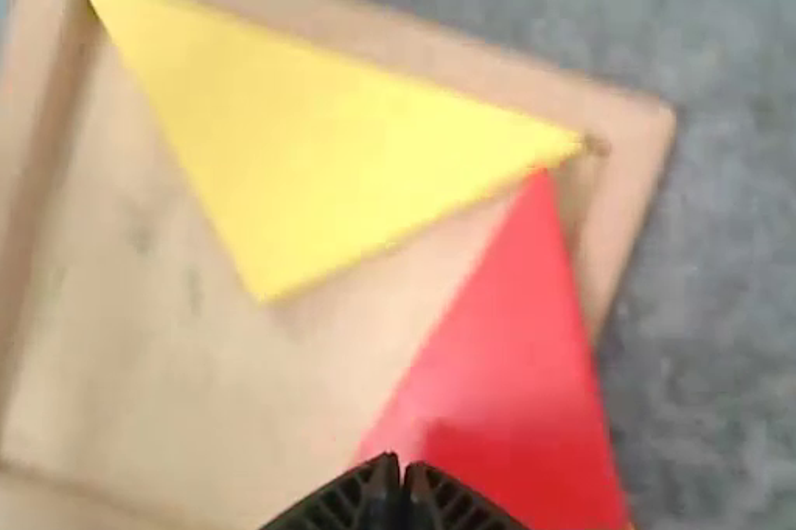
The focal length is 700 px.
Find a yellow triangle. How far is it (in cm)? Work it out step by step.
Position in the image: (319, 156)
Edge pixels: (258, 296), (340, 55)
Apparent span = sqrt((340 - 258)^2 + (296 - 55)^2) = 255 px
Real span: about 4.7 cm
Distance = focal length * real span / apparent span = 700 * 4.7 / 255 = 12.9 cm
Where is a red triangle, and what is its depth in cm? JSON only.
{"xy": [495, 404], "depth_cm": 13.5}
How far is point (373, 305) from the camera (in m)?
0.142
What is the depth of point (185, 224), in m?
0.142
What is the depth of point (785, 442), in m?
0.146
